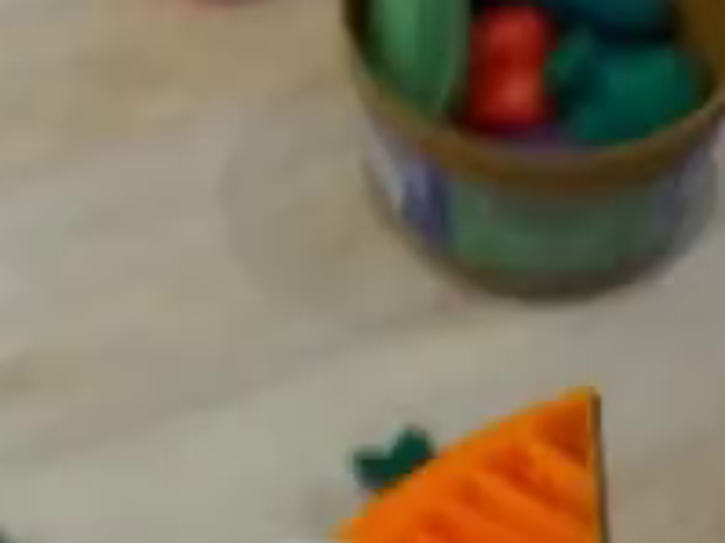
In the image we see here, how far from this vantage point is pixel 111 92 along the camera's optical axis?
57.9cm

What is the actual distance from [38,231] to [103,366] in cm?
6.9

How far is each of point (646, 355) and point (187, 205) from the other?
18.8cm

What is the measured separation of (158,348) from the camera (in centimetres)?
50.4

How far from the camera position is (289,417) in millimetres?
482

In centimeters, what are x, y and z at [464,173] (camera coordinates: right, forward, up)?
(3.3, 43.4, 3.2)

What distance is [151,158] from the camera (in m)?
0.556

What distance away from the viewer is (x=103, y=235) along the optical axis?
21.11 inches

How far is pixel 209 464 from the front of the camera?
18.68 inches

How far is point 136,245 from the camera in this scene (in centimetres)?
53.2

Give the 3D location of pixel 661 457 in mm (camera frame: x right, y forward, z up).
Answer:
(106, 460, -66)

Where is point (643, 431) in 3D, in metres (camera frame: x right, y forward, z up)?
(0.100, 0.466, -0.057)

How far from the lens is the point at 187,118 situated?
0.567 metres

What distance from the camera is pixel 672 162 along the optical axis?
0.421 metres

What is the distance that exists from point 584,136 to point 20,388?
0.219 metres
